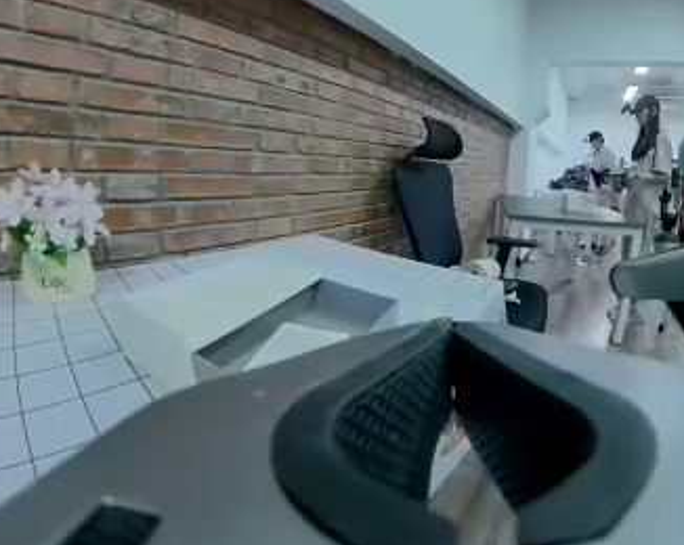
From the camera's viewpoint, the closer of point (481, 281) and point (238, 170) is point (481, 281).
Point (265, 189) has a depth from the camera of 0.87 meters.
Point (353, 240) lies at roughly 1.19 meters from the camera.
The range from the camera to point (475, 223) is 2.16 meters.
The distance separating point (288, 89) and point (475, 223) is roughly 1.77 meters.
